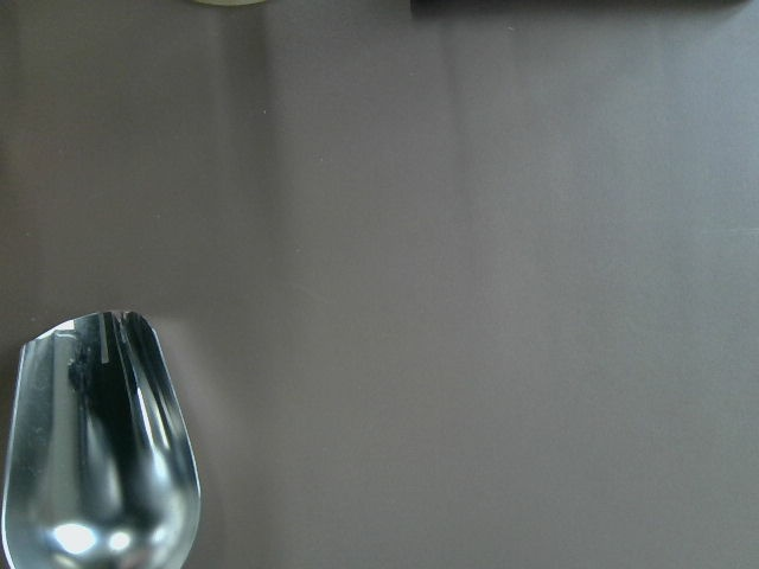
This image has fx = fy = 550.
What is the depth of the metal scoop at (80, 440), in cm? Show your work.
Physical size: about 8.7 cm
Opposite edges: (10, 440), (187, 440)
Size in the image = 187 - 10 = 177 px
Distance = focal length * physical size / size in the image = 550 * 8.7 / 177 = 27.0 cm
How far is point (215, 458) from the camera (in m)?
0.306
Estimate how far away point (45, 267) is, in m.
0.300
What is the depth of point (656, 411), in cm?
31.8
